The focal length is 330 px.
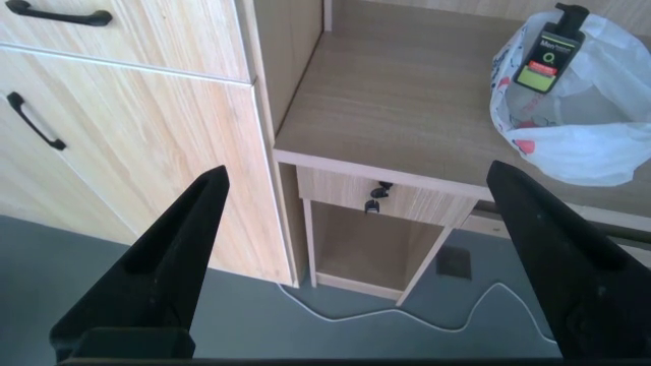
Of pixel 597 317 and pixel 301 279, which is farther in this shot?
pixel 301 279

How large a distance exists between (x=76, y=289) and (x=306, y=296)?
2.387ft

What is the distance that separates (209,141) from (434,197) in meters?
0.357

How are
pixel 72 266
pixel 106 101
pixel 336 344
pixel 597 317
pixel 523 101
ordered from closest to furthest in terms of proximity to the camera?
pixel 597 317, pixel 106 101, pixel 523 101, pixel 336 344, pixel 72 266

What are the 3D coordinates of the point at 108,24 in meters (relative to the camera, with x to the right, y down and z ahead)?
(-0.246, -0.190, 0.380)

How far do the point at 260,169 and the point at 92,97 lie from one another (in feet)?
0.865

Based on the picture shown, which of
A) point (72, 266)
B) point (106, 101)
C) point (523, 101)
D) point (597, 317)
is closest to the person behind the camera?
point (597, 317)

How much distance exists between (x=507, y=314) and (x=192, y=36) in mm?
1101

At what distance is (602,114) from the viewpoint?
53.4cm

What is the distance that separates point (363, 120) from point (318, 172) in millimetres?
107

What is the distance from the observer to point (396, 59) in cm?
61.3

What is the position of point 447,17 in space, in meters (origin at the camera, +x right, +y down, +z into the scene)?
(0.257, -0.364, 0.698)

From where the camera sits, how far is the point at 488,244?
1.149 m

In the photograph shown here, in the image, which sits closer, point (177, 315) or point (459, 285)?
point (177, 315)

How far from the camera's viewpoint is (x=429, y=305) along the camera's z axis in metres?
1.034

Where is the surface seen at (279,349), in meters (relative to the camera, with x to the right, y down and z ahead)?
(-0.130, 0.453, 0.966)

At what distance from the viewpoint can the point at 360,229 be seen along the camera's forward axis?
1033 mm

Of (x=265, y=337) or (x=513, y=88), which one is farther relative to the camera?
(x=265, y=337)

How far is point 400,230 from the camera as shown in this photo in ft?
3.389

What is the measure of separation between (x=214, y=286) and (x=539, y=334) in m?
0.993

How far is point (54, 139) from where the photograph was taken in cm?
61.0

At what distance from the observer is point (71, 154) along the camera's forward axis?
642mm

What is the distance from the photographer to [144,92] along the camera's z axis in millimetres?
454
